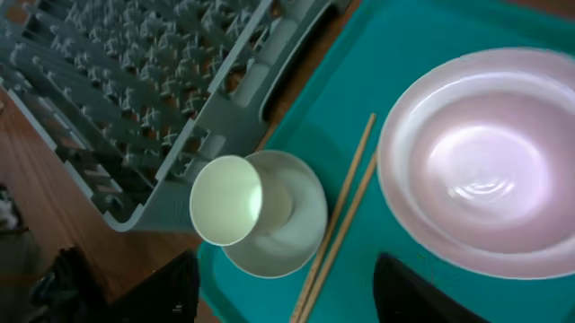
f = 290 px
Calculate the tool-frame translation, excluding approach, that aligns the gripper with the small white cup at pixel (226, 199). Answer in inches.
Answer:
2.0 in to the left, 2.5 in down
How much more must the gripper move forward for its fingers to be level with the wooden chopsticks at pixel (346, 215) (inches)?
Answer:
6.6 in
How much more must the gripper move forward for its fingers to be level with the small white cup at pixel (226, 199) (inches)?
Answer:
5.6 in
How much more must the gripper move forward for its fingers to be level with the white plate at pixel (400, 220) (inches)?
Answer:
5.3 in
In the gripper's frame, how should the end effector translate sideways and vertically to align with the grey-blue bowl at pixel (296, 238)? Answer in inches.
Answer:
0.4 in to the right, 5.1 in down
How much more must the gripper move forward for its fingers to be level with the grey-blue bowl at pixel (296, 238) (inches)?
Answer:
6.8 in
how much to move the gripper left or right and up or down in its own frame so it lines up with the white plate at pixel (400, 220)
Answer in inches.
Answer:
3.9 in to the right, 3.1 in down
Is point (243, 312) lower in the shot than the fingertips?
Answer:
yes
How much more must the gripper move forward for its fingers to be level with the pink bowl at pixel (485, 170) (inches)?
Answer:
5.9 in
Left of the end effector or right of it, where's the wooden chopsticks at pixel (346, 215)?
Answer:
right
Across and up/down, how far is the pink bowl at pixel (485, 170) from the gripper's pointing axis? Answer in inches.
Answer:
6.7 in to the right, 1.5 in down
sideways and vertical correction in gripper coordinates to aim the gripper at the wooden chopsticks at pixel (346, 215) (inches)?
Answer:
2.3 in to the right, 3.9 in down
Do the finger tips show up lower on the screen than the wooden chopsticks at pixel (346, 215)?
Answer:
yes
